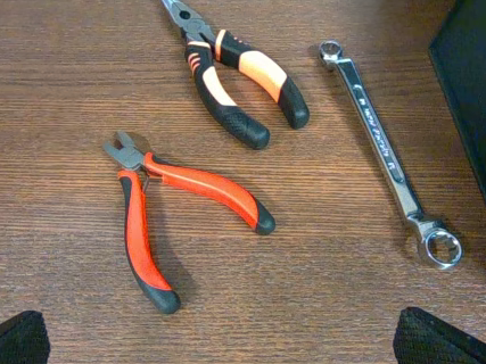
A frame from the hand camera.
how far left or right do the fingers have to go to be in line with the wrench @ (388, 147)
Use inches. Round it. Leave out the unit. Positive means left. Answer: -4
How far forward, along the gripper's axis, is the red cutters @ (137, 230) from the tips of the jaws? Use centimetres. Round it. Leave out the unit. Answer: 9
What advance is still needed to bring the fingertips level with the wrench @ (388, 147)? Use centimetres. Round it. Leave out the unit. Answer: 13
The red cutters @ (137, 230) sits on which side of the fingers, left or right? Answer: left
